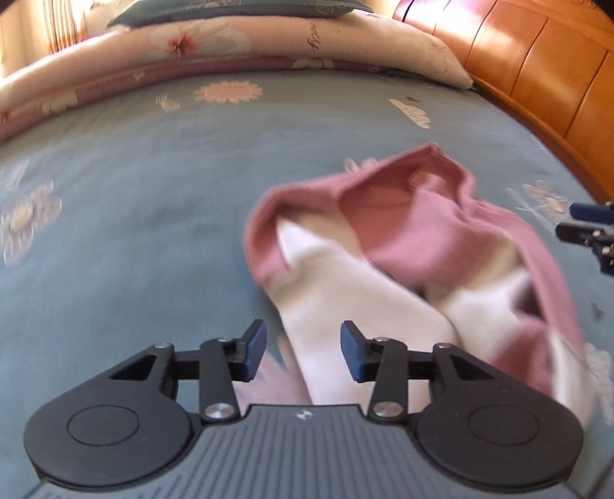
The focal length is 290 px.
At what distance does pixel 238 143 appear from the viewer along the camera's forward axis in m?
0.39

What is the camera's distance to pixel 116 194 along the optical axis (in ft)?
1.00

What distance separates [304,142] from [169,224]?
0.23 meters

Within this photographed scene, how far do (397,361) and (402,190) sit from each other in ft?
0.96

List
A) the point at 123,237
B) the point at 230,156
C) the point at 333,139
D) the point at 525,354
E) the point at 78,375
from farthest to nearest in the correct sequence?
1. the point at 333,139
2. the point at 230,156
3. the point at 123,237
4. the point at 78,375
5. the point at 525,354

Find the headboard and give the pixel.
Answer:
[537, 77]

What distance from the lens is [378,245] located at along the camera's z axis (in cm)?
27.7

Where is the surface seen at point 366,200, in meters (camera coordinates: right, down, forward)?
(0.071, -0.066, 0.315)

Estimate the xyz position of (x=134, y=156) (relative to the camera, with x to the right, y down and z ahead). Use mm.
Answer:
(-259, -156, 360)

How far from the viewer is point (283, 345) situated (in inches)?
8.67

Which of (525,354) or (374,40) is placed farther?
(374,40)

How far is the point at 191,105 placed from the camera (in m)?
0.48

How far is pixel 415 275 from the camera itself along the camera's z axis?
19.9 cm

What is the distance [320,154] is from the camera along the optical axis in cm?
38.8

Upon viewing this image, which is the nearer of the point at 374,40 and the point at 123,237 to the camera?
the point at 123,237

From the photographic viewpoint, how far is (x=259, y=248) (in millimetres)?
247

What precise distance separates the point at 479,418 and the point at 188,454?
6.2cm

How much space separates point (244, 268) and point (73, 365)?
18.9cm
